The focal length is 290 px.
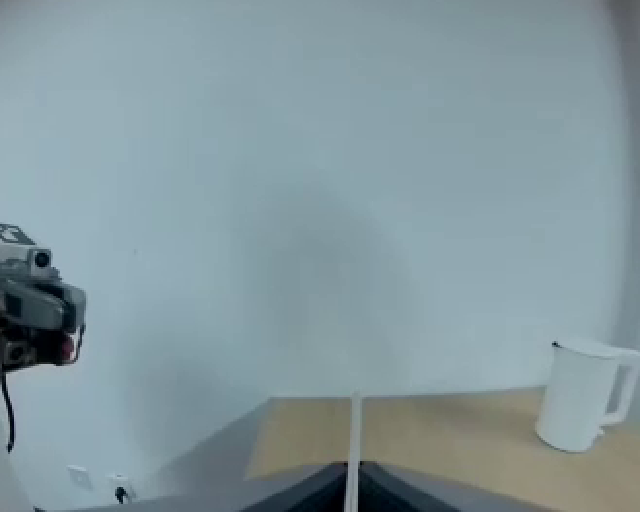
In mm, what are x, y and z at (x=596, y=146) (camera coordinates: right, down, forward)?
(836, -392, 696)

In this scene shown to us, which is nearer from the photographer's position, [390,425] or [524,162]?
[390,425]

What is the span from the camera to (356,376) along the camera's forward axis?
0.708 m

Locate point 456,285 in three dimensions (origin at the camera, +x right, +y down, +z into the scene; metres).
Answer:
(0.349, 0.066, 0.705)

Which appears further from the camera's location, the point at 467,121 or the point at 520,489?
the point at 467,121

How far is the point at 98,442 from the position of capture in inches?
28.31

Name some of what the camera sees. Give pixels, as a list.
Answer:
- card [355, 435]

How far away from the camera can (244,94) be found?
70.8cm

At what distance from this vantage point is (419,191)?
70.3cm

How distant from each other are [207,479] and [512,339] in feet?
3.348

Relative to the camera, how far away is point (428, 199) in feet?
2.308

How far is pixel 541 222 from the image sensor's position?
700mm

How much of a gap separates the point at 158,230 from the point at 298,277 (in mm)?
373

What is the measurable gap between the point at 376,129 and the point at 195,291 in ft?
1.932

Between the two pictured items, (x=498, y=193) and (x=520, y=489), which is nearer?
(x=520, y=489)

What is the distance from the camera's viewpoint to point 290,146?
0.706 metres

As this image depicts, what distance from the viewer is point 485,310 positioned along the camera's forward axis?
704 millimetres

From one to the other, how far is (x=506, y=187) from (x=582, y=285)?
1.314 feet
